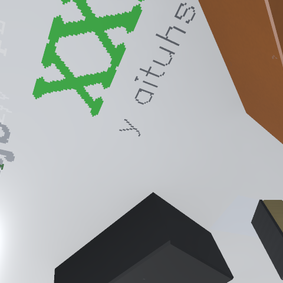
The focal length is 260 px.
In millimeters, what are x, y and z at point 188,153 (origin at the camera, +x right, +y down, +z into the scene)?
(18, 5, 100)

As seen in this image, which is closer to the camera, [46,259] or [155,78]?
[155,78]

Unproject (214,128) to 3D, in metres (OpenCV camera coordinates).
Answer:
(0.026, -0.005, 0.096)

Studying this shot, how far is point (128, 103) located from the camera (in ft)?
0.272

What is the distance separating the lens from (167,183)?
107 mm

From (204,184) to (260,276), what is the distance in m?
0.105

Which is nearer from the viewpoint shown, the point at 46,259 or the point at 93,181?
the point at 93,181

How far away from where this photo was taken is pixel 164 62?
7.8 centimetres

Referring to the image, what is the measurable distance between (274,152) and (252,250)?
2.83 inches

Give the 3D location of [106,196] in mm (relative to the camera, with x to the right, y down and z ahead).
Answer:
(-14, 22, 104)

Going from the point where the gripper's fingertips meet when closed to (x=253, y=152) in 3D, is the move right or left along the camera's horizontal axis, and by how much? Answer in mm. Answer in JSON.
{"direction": "right", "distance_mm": 52}

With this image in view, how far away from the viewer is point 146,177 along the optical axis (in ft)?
0.337

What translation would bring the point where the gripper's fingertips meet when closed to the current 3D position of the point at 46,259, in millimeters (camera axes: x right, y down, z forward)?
(-37, 29, 23)

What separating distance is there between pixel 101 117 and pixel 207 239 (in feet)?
0.251

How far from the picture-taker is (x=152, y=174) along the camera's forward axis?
0.102 m

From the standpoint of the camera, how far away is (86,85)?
77 millimetres

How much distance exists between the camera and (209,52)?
80mm

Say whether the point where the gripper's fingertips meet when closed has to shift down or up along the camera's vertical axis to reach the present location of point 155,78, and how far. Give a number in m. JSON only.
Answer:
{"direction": "up", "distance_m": 0.045}

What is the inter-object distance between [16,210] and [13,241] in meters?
0.018

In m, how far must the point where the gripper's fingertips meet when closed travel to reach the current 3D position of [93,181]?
0.016

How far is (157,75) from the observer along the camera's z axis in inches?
3.15

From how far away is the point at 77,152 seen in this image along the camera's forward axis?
89 mm

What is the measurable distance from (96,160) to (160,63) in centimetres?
4.0
